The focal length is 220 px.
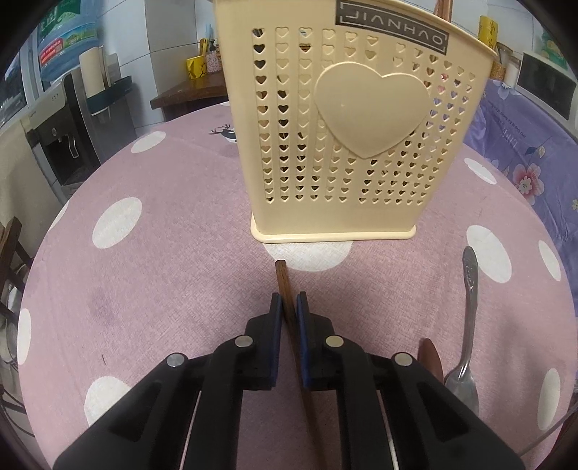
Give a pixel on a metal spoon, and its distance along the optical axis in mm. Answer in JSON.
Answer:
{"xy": [466, 325], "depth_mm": 112}

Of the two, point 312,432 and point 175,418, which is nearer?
point 175,418

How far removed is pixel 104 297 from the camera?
0.410ft

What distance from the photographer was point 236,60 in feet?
0.21

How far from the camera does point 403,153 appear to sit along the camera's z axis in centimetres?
10.3

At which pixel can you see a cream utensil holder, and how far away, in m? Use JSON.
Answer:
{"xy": [347, 130], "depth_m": 0.091}

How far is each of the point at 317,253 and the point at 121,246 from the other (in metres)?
0.17

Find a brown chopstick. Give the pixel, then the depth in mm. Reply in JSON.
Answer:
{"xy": [283, 282], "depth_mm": 136}

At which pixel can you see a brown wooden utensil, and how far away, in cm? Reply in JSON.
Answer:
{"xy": [432, 358], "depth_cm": 9.5}

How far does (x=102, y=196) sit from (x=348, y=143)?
0.29 meters

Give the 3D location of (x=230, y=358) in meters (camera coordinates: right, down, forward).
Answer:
(-0.020, 0.039, 0.066)

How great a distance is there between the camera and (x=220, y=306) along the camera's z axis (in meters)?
0.13

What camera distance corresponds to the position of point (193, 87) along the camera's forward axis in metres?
0.55

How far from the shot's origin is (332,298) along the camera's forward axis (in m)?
0.13

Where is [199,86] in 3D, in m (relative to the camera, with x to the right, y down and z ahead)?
(-0.297, -0.518, 0.553)

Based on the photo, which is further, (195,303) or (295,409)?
(195,303)

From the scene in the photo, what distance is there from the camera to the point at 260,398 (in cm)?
9.4

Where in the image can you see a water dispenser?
[69,119]

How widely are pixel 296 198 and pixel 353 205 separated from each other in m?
0.04

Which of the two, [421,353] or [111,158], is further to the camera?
[111,158]

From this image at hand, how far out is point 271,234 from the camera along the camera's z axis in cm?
15.5

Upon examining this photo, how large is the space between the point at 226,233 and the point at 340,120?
115 mm
